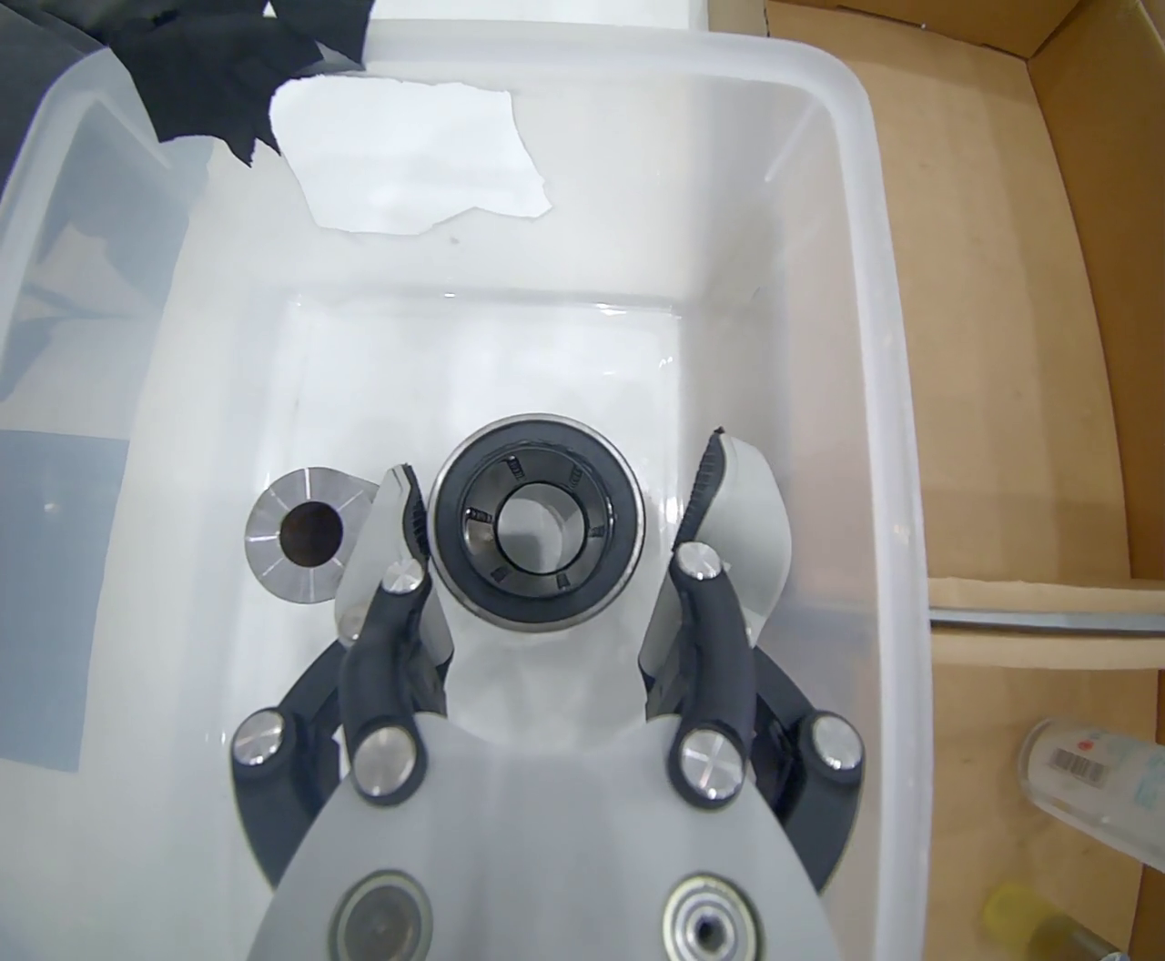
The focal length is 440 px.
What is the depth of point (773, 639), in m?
0.110
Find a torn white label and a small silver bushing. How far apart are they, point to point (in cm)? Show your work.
Torn white label: pixel (408, 155), depth ~ 12.1 cm
Small silver bushing: pixel (304, 536), depth ~ 12.4 cm
Gap in the image plane ~ 11.3 cm
Depth gap = 12.4 - 12.1 = 0.3 cm
Total distance = sqrt(gap in the image plane**2 + depth gap**2) = sqrt(11.3**2 + 0.3**2) = 11.3 cm
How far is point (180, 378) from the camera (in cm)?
15.3
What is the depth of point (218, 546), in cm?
16.5
